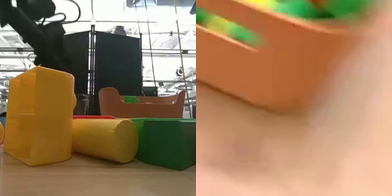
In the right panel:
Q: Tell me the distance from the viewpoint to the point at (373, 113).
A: The camera is 330 millimeters from the point at (373, 113).
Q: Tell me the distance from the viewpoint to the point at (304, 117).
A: The camera is 314 millimeters from the point at (304, 117).
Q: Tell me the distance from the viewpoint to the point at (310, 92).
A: The camera is 287 millimeters from the point at (310, 92).
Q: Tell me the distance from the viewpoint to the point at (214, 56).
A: The camera is 260 millimeters from the point at (214, 56).
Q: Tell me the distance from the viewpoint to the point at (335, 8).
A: The camera is 273 millimeters from the point at (335, 8).
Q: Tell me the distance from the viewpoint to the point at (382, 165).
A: The camera is 308 millimeters from the point at (382, 165).
